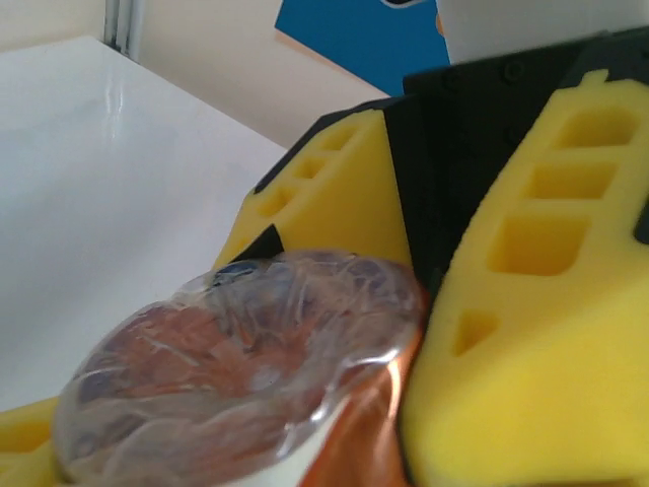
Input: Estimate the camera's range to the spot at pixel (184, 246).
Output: around 15.7 inches
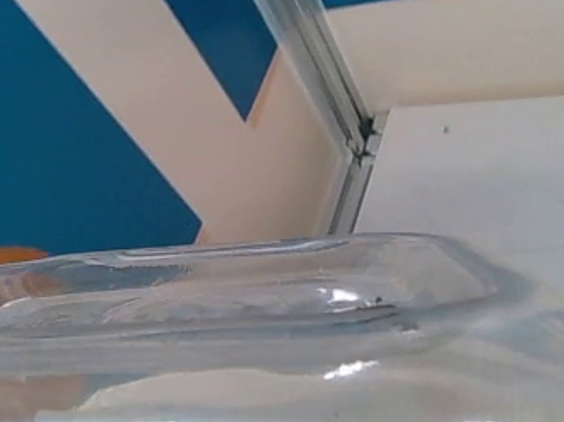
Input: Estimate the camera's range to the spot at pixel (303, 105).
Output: around 27.3 inches
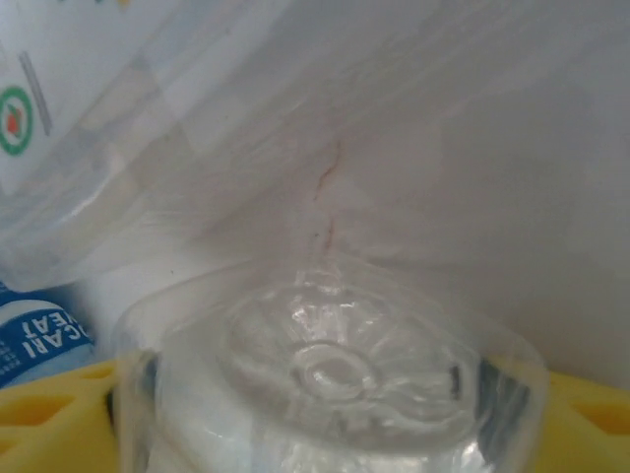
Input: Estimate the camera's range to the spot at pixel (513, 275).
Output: around 3.3 inches
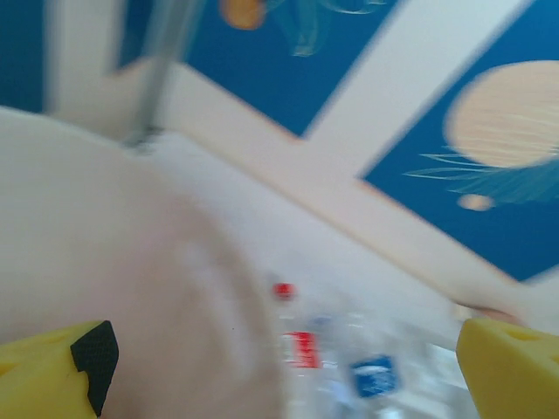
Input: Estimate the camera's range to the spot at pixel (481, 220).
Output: around 24.4 inches
